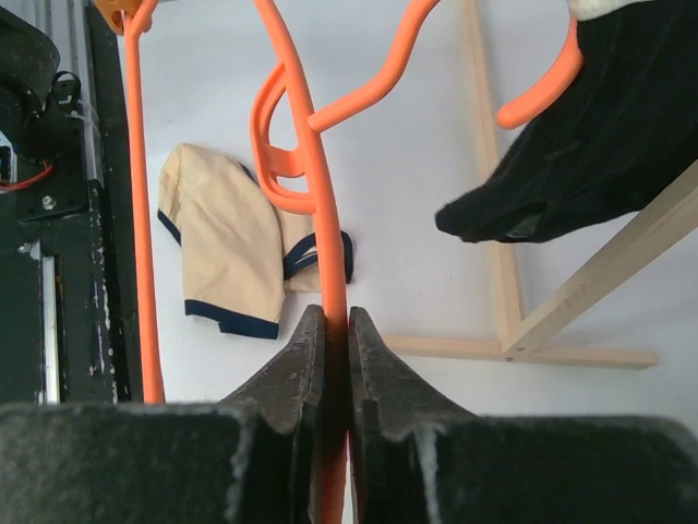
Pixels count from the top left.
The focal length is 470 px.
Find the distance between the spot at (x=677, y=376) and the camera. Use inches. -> Close to 17.7 in.
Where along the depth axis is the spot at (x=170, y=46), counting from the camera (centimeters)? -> I'd say 62.5 cm.
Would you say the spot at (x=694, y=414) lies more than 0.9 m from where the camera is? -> No
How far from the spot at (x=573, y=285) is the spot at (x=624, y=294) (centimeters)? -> Somewhere around 22.4 cm.
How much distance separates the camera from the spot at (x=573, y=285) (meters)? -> I'd say 0.311 m.
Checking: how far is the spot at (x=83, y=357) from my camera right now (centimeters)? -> Around 42.7 cm.
